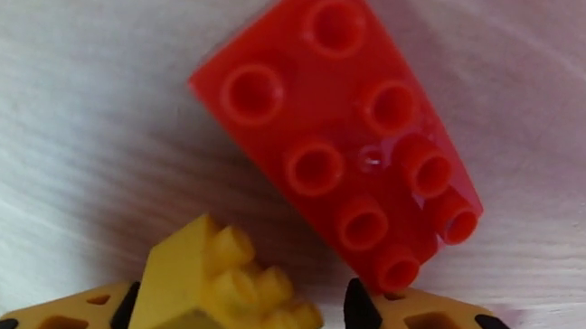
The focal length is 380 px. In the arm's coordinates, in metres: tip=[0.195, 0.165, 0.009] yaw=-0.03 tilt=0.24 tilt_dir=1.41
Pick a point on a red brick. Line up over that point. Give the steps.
Red brick: pixel (337, 124)
Spot straight below the gripper: (247, 288)
Gap right in the picture ≈ 0.014 m
Gap up in the picture ≈ 0.051 m
Picture right, in the arm's axes = (cos(yaw), sin(yaw)) = (cos(-0.03), sin(-0.03)) = (1.000, -0.030)
Picture up, in the arm's axes = (-sin(yaw), cos(yaw)) = (0.030, 1.000)
Move = gap right × picture right + gap up × picture up = 0.014 × (1.000, -0.030) + 0.051 × (0.030, 1.000) = (0.016, 0.051) m
New position = tip + move = (0.195, 0.165) + (0.016, 0.051) = (0.211, 0.216) m
Distance to move = √(0.016² + 0.051²) = 0.053 m
Lined up before the move (within 0.02 m)? 0.053 ≥ 0.02, so no
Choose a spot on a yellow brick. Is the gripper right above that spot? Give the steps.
Yellow brick: pixel (215, 292)
Spot straight below the gripper: (247, 288)
Gap right in the picture ≈ -0.007 m
Gap up in the picture ≈ 0.021 m
Picture right, in the arm's axes = (cos(yaw), sin(yaw)) = (cos(-0.03), sin(-0.03)) = (1.000, -0.030)
Picture up, in the arm's axes = (-sin(yaw), cos(yaw)) = (0.030, 1.000)
Move = gap right × picture right + gap up × picture up = -0.007 × (1.000, -0.030) + 0.021 × (0.030, 1.000) = (-0.006, 0.021) m
New position = tip + move = (0.195, 0.165) + (-0.006, 0.021) = (0.189, 0.186) m
Distance to move = √((-0.006)² + 0.021²) = 0.022 m
Lined up (within 0.02 m)? 0.022 ≥ 0.02, so no
